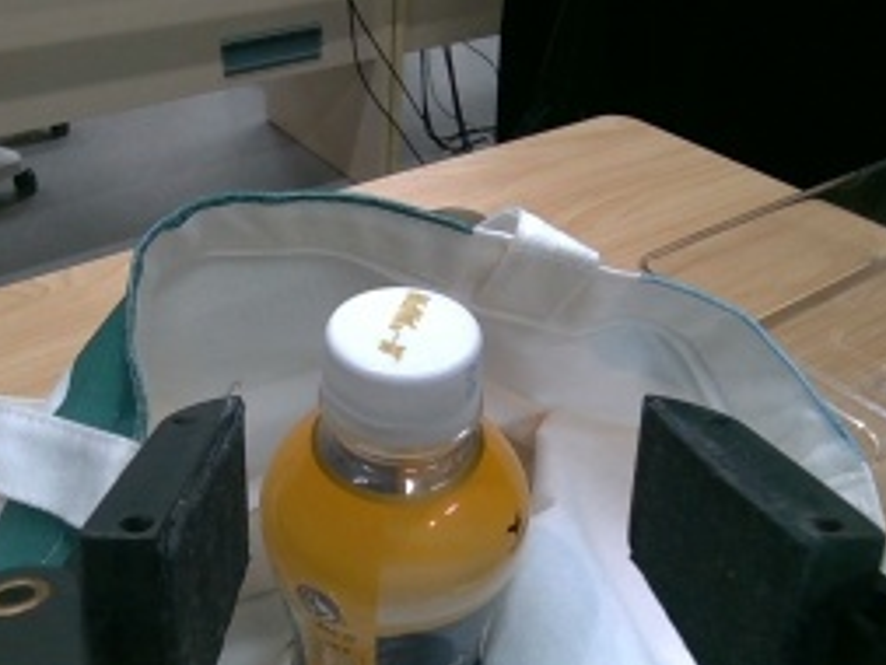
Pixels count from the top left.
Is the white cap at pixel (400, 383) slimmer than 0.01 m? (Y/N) N
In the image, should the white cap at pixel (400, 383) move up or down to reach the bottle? down
